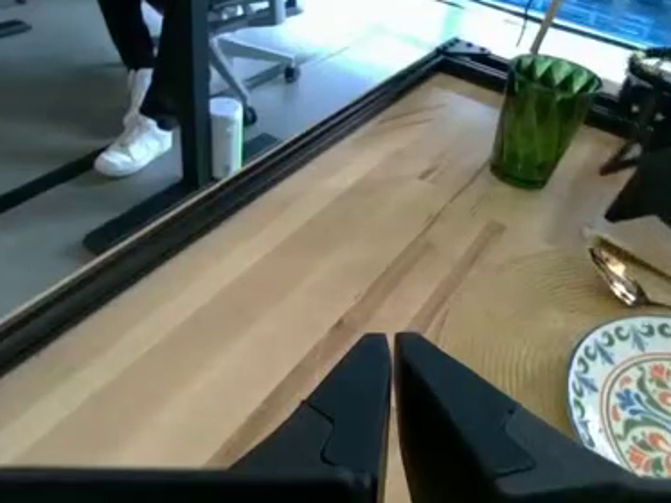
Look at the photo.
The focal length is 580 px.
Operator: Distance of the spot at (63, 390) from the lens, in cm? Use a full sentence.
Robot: The distance between the lens and the spot at (63, 390) is 35.9 cm.
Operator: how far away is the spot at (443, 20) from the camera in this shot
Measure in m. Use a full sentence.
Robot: The distance from the camera to the spot at (443, 20) is 3.041 m.
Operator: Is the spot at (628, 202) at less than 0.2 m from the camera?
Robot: No.
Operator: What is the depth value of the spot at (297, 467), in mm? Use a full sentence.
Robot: The estimated depth of the spot at (297, 467) from the camera is 59 mm.
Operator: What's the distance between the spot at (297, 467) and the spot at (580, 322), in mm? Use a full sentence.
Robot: The spot at (297, 467) and the spot at (580, 322) are 430 mm apart.
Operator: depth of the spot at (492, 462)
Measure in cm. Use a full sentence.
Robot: The depth of the spot at (492, 462) is 6.1 cm.
